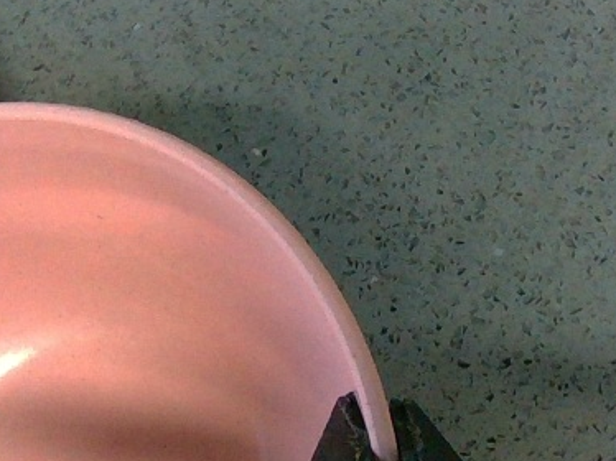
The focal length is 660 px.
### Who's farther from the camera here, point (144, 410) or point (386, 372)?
Point (386, 372).

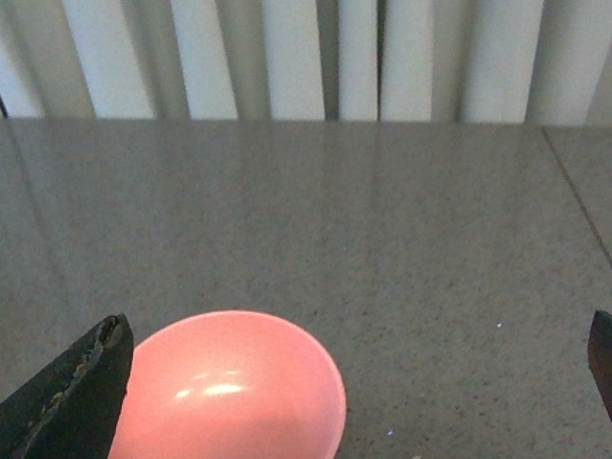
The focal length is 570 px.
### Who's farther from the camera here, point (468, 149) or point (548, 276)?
Point (468, 149).

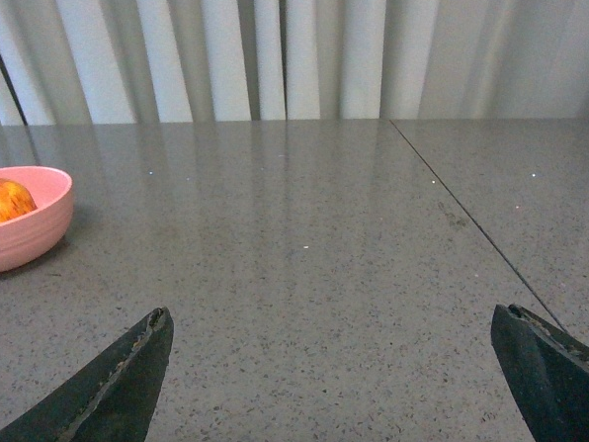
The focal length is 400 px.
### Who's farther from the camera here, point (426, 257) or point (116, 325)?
Point (426, 257).

